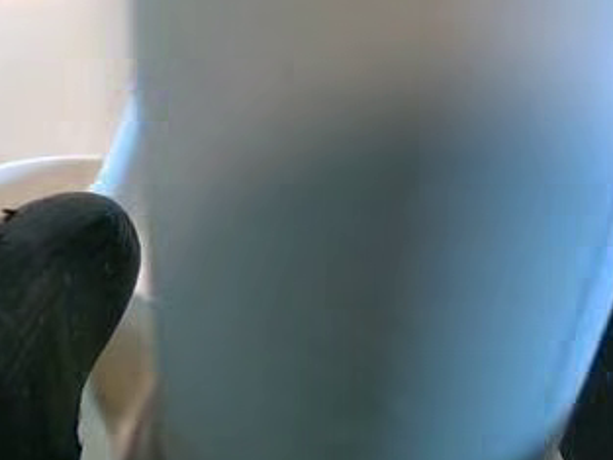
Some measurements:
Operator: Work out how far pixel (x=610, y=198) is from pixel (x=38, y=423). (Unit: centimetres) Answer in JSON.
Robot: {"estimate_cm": 5.1}
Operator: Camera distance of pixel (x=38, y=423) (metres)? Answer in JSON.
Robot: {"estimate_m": 0.070}
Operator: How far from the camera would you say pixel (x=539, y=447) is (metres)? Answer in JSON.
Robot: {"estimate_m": 0.074}
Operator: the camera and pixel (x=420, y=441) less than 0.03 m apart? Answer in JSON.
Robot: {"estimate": false}
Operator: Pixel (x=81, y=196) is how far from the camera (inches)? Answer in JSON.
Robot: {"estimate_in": 3.5}
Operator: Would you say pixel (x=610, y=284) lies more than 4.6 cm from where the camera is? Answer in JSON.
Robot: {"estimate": true}
